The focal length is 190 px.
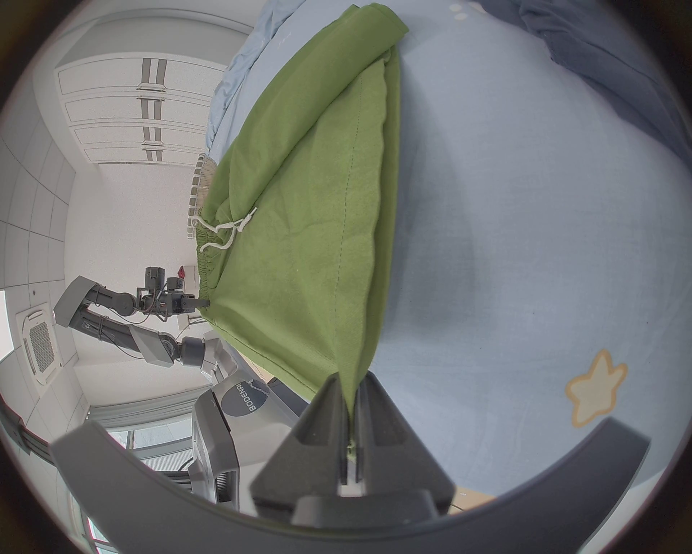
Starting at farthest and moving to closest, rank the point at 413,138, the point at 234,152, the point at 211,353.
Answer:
the point at 211,353
the point at 234,152
the point at 413,138

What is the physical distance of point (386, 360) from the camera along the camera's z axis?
0.359ft

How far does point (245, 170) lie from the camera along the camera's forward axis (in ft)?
0.60

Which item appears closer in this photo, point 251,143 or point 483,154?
point 483,154

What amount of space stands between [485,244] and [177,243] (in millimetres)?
3276

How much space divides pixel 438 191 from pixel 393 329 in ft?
0.26

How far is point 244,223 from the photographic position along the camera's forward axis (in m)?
0.25

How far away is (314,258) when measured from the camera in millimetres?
137

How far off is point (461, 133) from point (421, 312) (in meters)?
0.10

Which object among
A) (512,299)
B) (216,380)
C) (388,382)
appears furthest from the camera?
(216,380)

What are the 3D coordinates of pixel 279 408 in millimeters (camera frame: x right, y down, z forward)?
(-89, 177, 212)

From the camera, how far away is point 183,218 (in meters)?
2.01

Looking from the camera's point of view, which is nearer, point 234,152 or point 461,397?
point 461,397

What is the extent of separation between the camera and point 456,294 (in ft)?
0.26

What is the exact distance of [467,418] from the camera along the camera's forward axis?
0.241 ft

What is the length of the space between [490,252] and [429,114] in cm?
8.2

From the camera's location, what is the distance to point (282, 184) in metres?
0.18

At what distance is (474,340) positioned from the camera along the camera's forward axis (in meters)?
0.07

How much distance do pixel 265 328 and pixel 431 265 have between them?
179 millimetres

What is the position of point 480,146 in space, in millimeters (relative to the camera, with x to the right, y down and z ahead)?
(64, -62, 64)

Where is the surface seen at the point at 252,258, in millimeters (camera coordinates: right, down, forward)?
(-121, -25, 229)

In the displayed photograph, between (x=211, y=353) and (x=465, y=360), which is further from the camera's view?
(x=211, y=353)

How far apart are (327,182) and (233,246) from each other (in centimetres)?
25.0
